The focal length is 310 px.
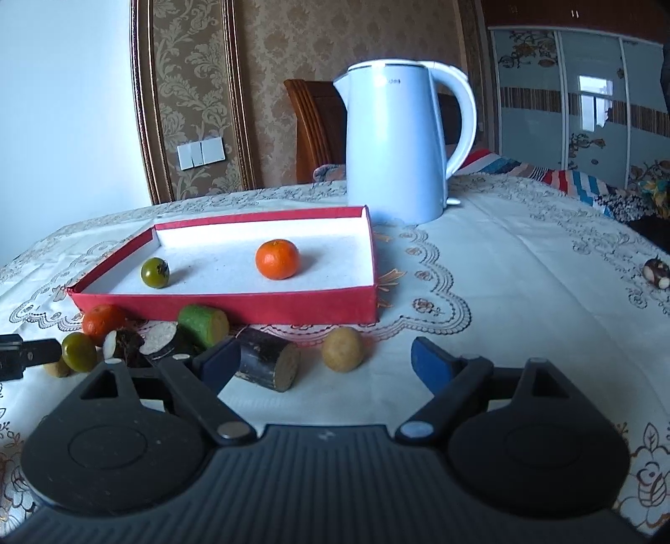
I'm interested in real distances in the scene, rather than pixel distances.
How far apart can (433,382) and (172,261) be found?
370mm

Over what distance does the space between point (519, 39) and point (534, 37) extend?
187mm

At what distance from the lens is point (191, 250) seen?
0.41m

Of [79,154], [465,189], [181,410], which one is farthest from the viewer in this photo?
[79,154]

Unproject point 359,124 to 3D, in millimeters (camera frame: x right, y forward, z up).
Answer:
(49, 409, 198)

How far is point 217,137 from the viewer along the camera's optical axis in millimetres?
1053

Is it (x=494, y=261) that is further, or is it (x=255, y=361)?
(x=494, y=261)

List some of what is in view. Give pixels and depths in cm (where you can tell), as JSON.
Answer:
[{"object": "red tray", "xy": [235, 308], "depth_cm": 23.7}, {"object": "small dark fruit", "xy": [658, 273]}, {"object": "green tomato", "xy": [155, 272], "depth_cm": 30.2}, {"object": "pale blue electric kettle", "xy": [398, 142], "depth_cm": 39.4}, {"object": "tangerine", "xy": [277, 258], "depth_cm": 29.3}]

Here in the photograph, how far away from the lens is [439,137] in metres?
0.41

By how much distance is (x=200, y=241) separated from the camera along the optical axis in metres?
0.42

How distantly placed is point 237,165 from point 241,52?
0.49m

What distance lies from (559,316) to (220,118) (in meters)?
1.18

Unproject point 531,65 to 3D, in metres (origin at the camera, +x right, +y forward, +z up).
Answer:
(2.260, 2.324, 2.175)

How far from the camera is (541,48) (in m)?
2.13

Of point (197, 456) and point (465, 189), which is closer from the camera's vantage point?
point (197, 456)

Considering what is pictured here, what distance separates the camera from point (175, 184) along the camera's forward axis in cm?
100.3

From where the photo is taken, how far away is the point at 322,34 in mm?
1244

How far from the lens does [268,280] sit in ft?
1.02
